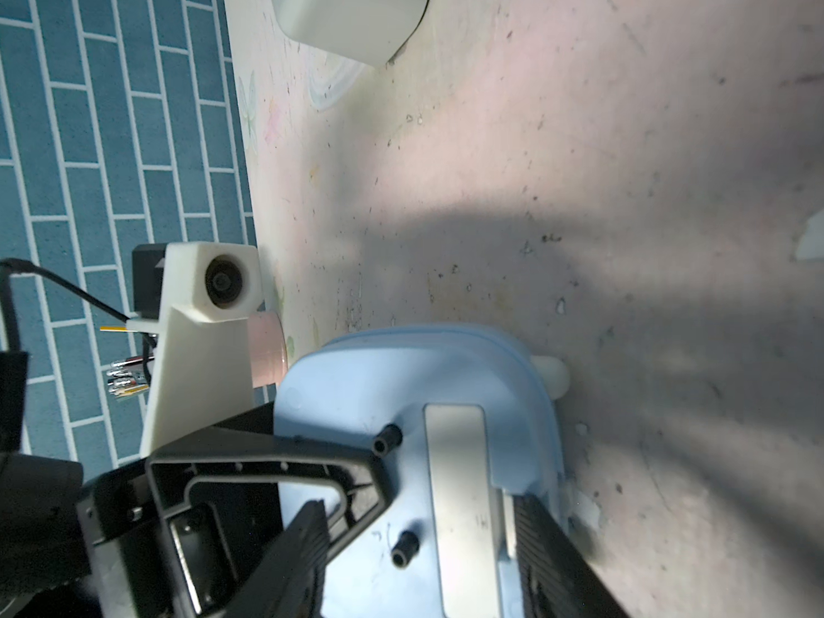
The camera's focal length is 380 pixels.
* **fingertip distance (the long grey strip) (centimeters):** 1.2
